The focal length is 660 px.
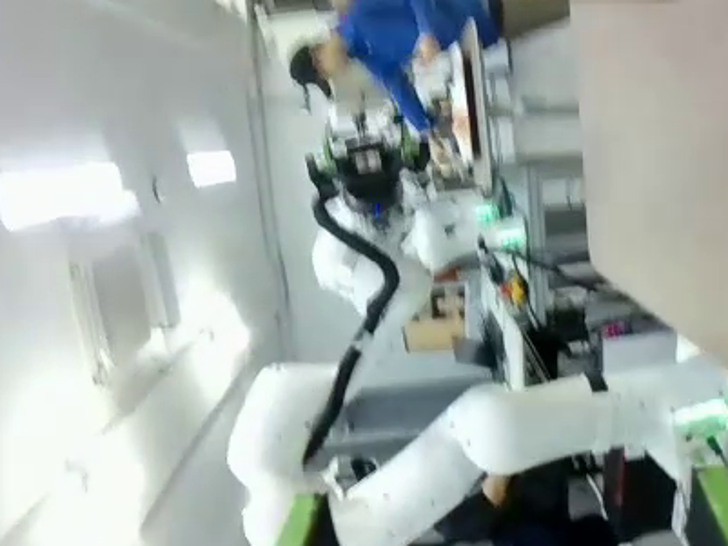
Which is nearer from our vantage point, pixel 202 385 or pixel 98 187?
pixel 98 187

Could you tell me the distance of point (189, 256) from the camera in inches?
146.99

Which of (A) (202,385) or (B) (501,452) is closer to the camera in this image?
(B) (501,452)

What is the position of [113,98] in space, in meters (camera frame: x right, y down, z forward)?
(-1.202, -0.835, 2.949)

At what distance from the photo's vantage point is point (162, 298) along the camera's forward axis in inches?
129.25

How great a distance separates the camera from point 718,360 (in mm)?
550

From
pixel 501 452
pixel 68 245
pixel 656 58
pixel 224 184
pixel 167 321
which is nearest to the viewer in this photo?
pixel 656 58

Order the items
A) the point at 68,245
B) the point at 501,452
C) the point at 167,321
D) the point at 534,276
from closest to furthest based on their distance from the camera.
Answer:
the point at 501,452
the point at 534,276
the point at 68,245
the point at 167,321

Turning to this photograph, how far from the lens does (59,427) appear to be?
2302 millimetres

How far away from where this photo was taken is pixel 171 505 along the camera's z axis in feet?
10.20

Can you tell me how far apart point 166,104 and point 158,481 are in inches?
79.79

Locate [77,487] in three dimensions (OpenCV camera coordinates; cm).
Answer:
(-115.1, 82.4, 236.5)

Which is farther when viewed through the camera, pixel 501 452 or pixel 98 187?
pixel 98 187

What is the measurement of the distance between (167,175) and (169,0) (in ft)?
3.53

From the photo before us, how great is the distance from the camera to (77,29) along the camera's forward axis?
261.1 cm

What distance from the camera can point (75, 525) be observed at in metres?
2.30

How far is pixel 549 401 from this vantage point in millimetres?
799

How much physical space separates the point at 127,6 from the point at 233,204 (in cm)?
178.4

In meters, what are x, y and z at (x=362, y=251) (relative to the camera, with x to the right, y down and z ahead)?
(-0.003, -0.028, 0.848)

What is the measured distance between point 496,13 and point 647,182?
1.38 metres

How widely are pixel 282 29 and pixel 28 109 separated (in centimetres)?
335.0

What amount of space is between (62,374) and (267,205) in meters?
3.15

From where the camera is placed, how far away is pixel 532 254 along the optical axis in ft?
6.49
